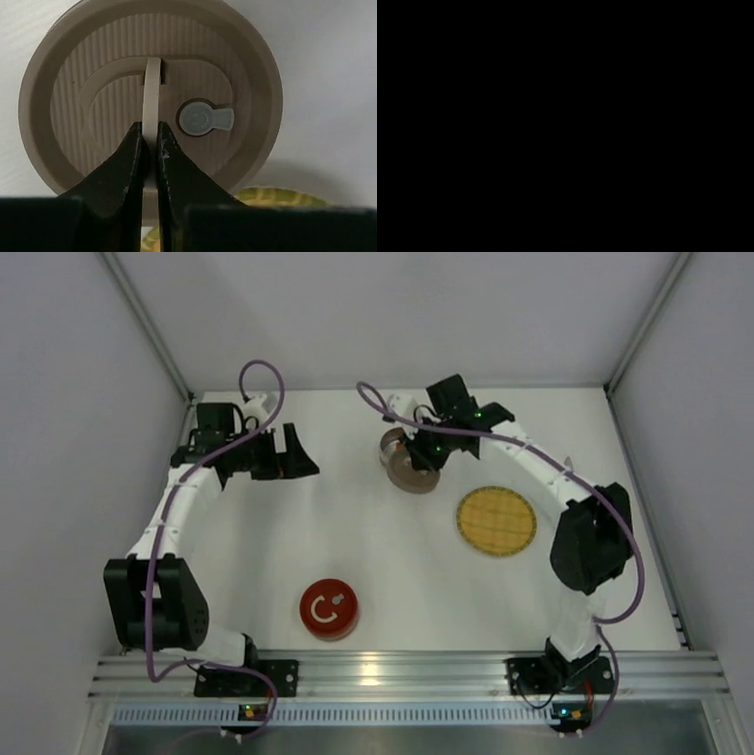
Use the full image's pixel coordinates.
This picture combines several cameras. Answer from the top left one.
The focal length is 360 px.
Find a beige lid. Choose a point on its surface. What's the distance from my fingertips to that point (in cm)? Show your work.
Where the fingertips would meet: at (150, 128), depth ≈ 14.9 cm
Beige lid: at (81, 109), depth ≈ 15.3 cm
Forward = object depth - fingertip depth = 15.3 - 14.9 = 0.4 cm
Right of the fingertips ≈ -2.9 cm
Down from the fingertips ≈ -0.8 cm
Distance = √(forward² + right² + down²) = √(0.4² + (-2.9)² + (-0.8)²) = 3.0 cm
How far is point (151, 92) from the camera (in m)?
0.140
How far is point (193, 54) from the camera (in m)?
0.150
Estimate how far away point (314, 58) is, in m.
0.209
